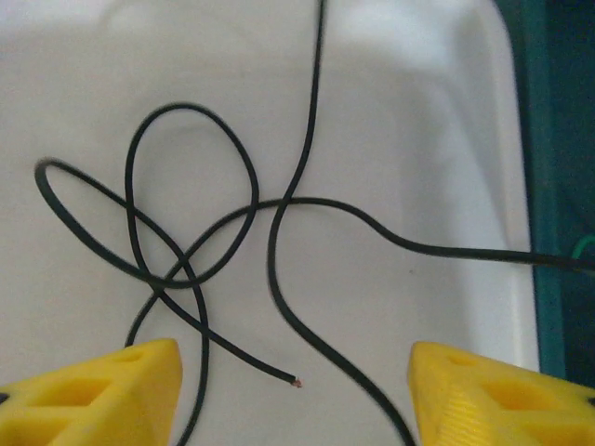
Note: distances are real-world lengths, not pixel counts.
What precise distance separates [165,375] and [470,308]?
117 millimetres

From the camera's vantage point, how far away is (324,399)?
0.154 metres

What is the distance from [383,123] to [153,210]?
110 millimetres

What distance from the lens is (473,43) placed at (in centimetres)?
11.5

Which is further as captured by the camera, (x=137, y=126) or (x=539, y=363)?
(x=137, y=126)

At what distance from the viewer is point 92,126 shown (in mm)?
176

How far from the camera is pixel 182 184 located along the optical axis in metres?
0.166

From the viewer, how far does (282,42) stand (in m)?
0.154

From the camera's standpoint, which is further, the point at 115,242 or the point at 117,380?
the point at 115,242

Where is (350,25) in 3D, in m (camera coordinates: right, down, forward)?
(0.023, -0.078, 0.140)

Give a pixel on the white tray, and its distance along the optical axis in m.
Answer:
[418, 139], 0.158 m

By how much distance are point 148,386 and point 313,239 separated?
9.9 cm

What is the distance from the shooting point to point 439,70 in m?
0.137

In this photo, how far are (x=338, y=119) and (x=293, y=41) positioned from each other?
0.038 metres

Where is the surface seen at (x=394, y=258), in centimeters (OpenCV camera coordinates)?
(4.5, 1.4, 15.8)

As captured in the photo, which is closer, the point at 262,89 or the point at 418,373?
the point at 418,373

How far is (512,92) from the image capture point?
0.104m

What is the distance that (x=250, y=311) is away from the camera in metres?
0.159
